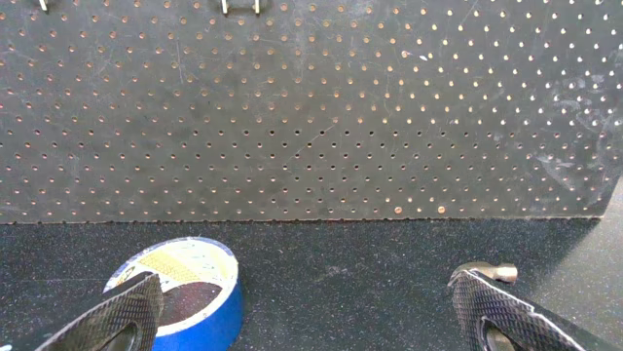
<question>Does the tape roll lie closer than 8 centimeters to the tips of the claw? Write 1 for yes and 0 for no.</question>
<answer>0</answer>
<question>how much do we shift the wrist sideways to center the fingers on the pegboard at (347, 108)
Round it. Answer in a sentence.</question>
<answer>It comes to 3 centimeters right.</answer>
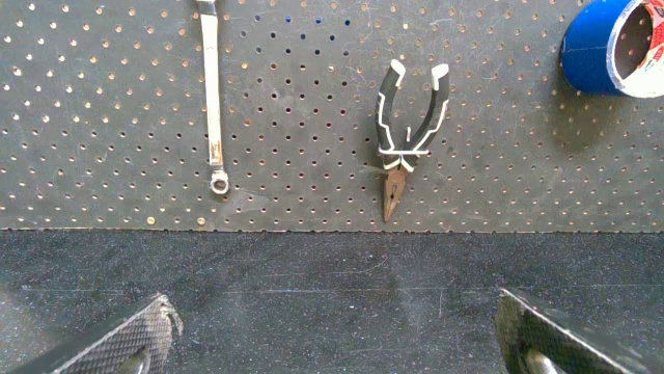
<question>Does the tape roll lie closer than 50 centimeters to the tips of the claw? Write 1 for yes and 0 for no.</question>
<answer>1</answer>
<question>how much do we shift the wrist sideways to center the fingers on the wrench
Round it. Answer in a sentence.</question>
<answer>It comes to 11 centimeters left.</answer>
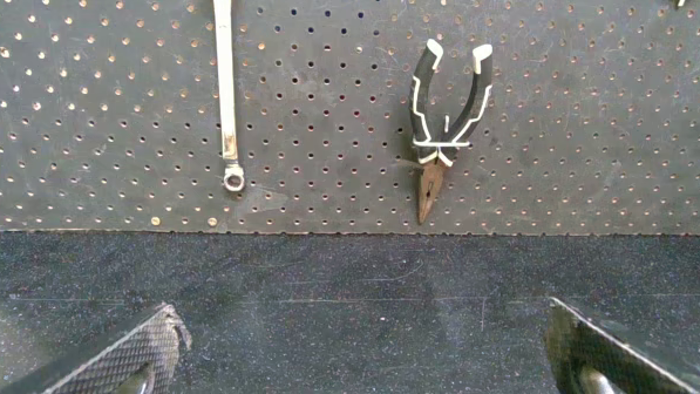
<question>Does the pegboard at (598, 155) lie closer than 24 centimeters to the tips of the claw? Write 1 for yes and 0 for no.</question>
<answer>0</answer>
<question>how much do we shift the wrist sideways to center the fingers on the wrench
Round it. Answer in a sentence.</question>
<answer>It comes to 12 centimeters left.</answer>
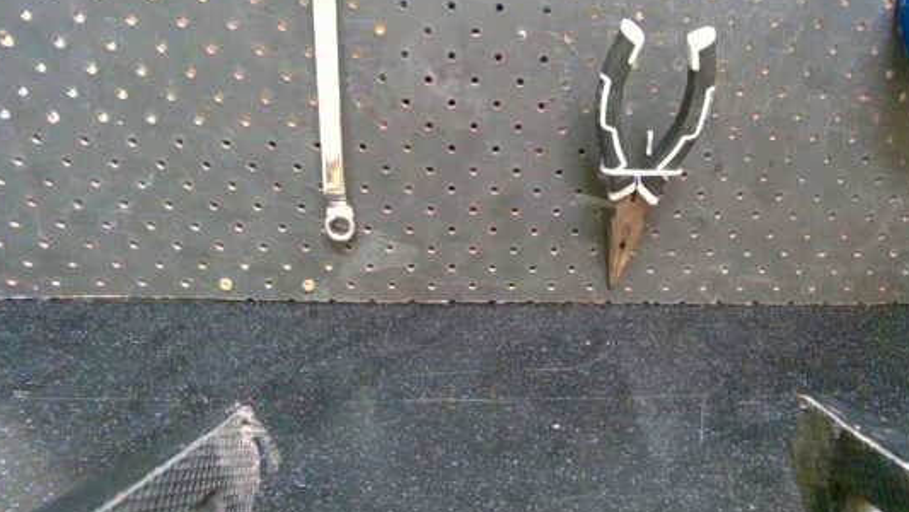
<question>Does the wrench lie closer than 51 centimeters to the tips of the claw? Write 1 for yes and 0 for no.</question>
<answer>1</answer>
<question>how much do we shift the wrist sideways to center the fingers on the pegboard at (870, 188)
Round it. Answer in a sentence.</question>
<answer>It comes to 21 centimeters right.</answer>
